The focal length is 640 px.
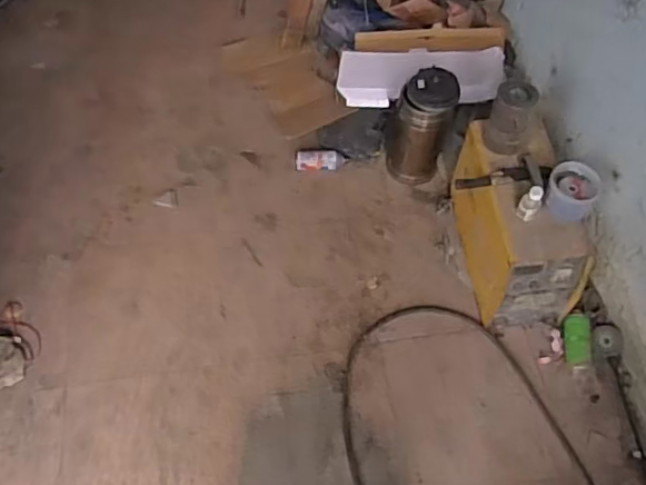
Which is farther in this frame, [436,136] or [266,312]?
[436,136]

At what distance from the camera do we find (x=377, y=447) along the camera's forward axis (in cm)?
151.3

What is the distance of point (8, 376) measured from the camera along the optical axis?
1.561 metres

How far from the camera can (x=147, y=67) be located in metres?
2.335

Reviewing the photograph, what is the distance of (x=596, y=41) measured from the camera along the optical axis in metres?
1.683

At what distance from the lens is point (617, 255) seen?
167.1 cm

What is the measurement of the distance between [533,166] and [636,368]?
0.579m

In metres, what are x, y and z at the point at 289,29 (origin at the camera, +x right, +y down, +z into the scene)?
(-0.117, -0.746, 2.237)

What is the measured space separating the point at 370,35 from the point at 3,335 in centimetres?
144.0

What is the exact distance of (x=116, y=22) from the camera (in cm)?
239.6

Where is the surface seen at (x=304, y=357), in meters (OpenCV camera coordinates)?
(-0.049, 0.296, 1.644)

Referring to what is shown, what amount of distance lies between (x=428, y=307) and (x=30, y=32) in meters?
1.740

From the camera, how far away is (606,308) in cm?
172.2

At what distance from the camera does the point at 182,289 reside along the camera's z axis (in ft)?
5.760

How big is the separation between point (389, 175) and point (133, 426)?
102.3cm

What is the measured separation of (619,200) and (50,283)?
4.961 ft

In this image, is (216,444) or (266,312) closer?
(216,444)

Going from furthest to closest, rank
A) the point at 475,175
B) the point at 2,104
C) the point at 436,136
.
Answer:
the point at 2,104, the point at 436,136, the point at 475,175

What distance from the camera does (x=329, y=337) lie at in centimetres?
166.9

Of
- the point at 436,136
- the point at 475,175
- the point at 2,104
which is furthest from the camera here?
the point at 2,104

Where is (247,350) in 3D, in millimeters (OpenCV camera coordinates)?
(-198, 284, 1671)

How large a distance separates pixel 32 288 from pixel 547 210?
1.341 metres

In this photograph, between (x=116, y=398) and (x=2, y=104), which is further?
(x=2, y=104)
